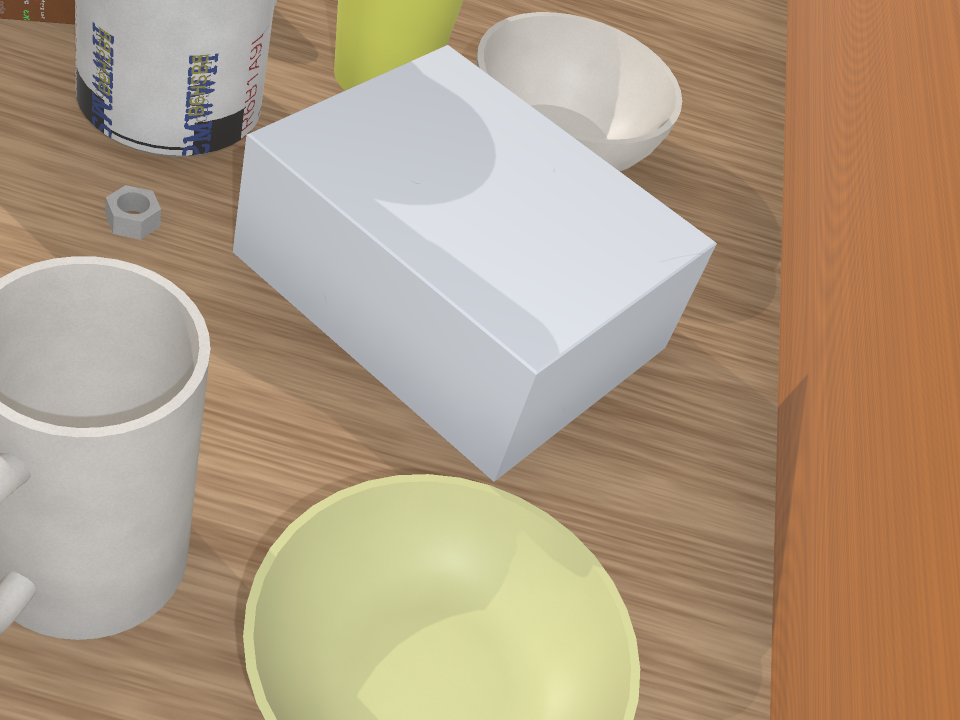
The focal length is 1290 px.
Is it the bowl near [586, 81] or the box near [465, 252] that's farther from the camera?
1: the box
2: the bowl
2
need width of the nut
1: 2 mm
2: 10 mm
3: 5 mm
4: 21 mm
4
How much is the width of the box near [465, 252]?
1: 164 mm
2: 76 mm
1
